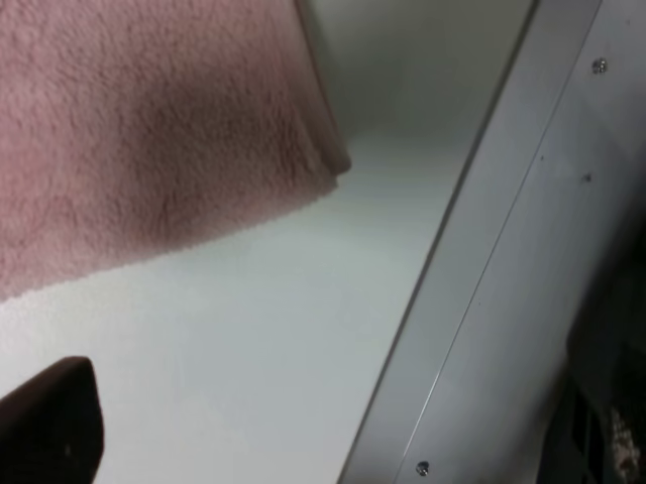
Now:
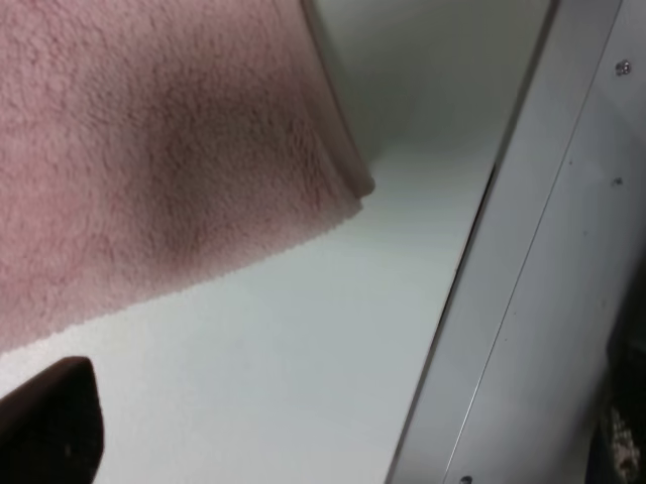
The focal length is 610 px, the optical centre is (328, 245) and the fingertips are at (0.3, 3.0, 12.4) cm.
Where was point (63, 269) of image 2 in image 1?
[22, 231]
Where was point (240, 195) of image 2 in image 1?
[212, 164]
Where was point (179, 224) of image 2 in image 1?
[147, 191]
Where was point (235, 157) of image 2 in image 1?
[210, 125]
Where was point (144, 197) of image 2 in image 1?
[112, 160]
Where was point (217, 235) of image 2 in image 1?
[187, 205]
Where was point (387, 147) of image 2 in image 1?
[364, 130]
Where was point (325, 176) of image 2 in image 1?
[302, 151]
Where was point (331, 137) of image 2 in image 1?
[310, 111]
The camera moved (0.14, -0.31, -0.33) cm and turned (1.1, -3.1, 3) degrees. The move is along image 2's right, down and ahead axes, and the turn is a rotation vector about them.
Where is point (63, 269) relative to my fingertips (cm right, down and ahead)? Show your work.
Same point in image 1: (22, 231)
Lens distortion: small
Corrected for the turn = (22, 231) rotated by (-1.1, 3.1, -3) degrees = (62, 258)
Shift in y = 258 - 269 = -11 px
Pixels from centre = 258 - 245 = 13 px
Depth = (focal length * move down - pixels from centre * move ahead) / shift = (610 * (-0.31) - 13 * (-0.33)) / (-11) = (-189.1 - (-4.29)) / (-11) = -184.81 / (-11) = 16.8 cm
Right of the camera = (x - centre x) * depth / focal length = (63 - 328) * 16.8 / 610 = -7.3 cm
Down from the camera = (y - centre y) * depth / focal length = (269 - 245) * 16.8 / 610 = 0.7 cm
Offset = (right, down, depth) - fingertips = (-7.3, 0.7, 16.8) - (0.3, 3.0, 12.4) = (-7.6, -2.3, 4.4) cm
Would closing now pinch that exact spot? no
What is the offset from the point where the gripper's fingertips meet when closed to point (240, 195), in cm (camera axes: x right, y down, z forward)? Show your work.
Same point in image 1: (212, 164)
Lens distortion: small, but there's too little parallax to triangulate reliably
Depth by eye: about 17.7 cm
Right of the camera = (x - centre x) * depth / focal length = (240 - 328) * 17.7 / 610 = -2.6 cm
Down from the camera = (y - centre y) * depth / focal length = (195 - 245) * 17.7 / 610 = -1.5 cm
Offset = (right, down, depth) - fingertips = (-2.6, -1.5, 17.7) - (0.3, 3.0, 12.4) = (-2.9, -4.5, 5.3) cm
Would closing now pinch that exact spot? no
